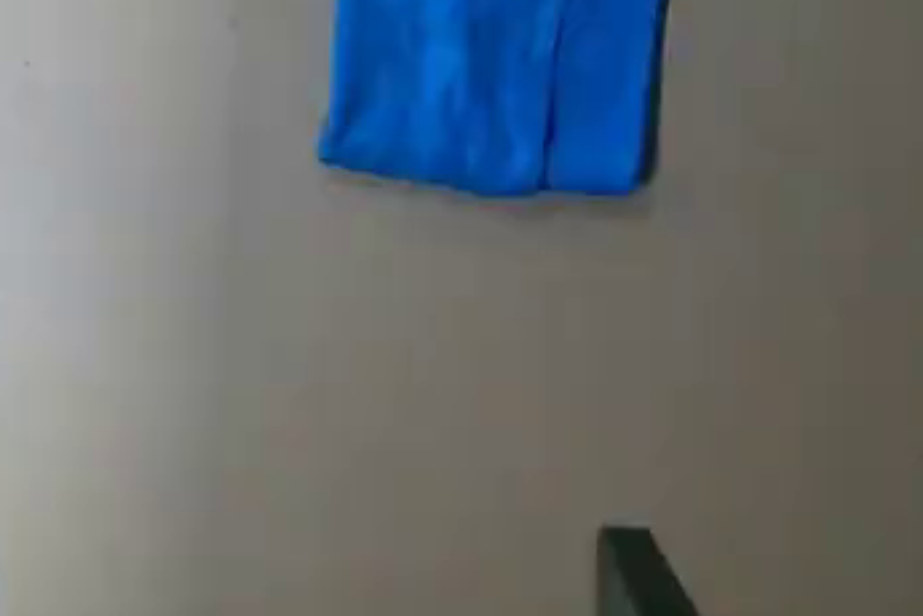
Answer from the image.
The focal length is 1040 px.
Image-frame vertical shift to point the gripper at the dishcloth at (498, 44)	up
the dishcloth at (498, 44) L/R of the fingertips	right
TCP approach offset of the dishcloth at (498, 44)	40.9 cm
